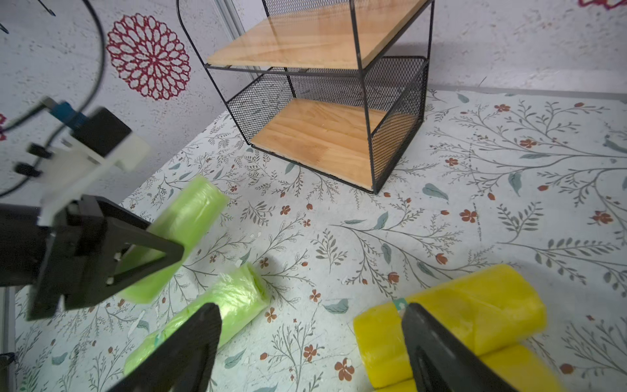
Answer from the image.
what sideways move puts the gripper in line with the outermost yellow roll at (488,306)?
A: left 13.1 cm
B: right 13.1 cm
B
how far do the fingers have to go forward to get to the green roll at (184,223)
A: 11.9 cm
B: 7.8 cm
A
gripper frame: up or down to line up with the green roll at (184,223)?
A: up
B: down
B
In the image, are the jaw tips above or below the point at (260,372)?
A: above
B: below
A
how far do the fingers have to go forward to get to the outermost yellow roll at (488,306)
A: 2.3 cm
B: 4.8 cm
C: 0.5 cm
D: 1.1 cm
B
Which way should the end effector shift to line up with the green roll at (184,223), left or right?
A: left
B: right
A
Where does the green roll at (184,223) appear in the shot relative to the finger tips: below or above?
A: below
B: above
B
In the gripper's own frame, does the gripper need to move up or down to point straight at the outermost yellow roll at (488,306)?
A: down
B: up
A
